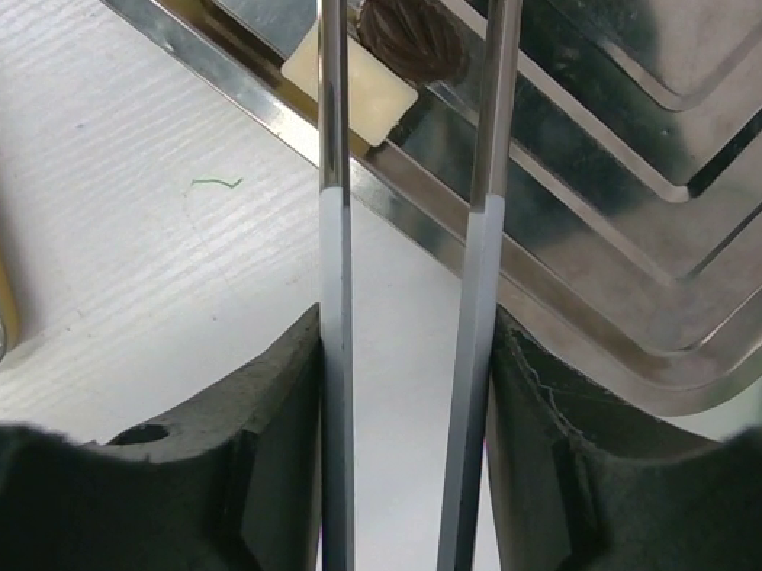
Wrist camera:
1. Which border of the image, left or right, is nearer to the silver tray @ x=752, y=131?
right
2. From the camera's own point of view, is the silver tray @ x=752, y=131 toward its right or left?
right
